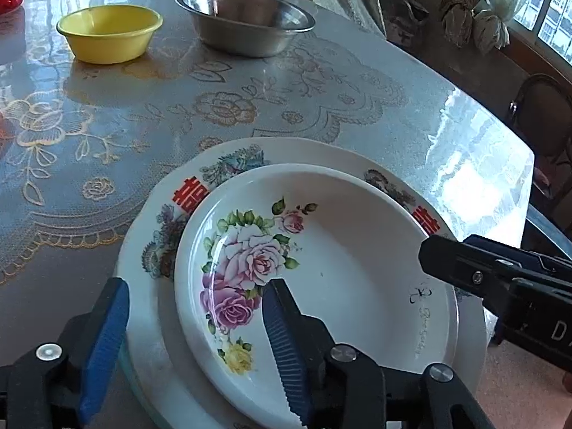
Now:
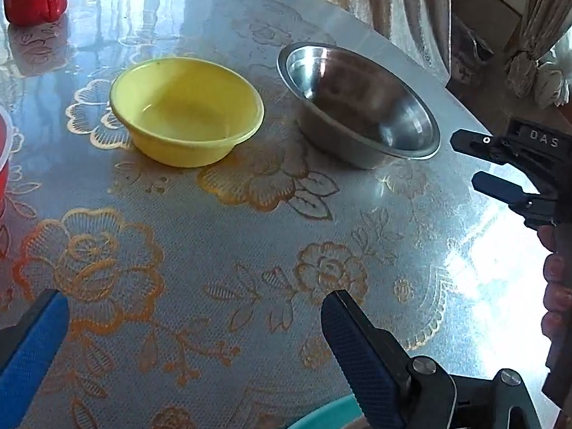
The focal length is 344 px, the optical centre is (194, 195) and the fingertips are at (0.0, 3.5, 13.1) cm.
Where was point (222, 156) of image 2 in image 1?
[137, 54]
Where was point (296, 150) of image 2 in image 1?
[198, 52]
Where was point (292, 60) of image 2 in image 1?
out of view
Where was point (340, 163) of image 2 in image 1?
[234, 55]
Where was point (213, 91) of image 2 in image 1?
[128, 16]
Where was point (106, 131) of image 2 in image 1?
[56, 57]
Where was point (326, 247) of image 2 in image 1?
[219, 94]
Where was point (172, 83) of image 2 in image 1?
[99, 18]
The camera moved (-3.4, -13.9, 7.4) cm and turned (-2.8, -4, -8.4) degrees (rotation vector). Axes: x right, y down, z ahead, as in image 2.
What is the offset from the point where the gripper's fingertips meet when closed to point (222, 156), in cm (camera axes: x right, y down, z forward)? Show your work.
Match in image 1: (137, 54)
Lens distortion: too large to triangulate
Estimated depth: about 25.2 cm
Right of the camera = (x - centre x) * depth / focal length = (222 - 194) * 25.2 / 344 = 2.1 cm
Down from the camera = (y - centre y) * depth / focal length = (156 - 195) * 25.2 / 344 = -2.9 cm
Offset = (right, down, depth) - fingertips = (2.1, -2.9, 25.2) - (0.0, 3.5, 13.1) = (2.1, -6.4, 12.1) cm
Between the fingers? no
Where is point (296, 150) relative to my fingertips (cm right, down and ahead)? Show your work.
Match in image 1: (198, 52)
Lens distortion: too large to triangulate
Estimated depth: about 28.5 cm
Right of the camera: about 8.7 cm
Down from the camera: about -3.8 cm
Offset = (right, down, depth) - fingertips = (8.7, -3.8, 28.5) - (0.0, 3.5, 13.1) = (8.7, -7.3, 15.4) cm
Between the fingers? no
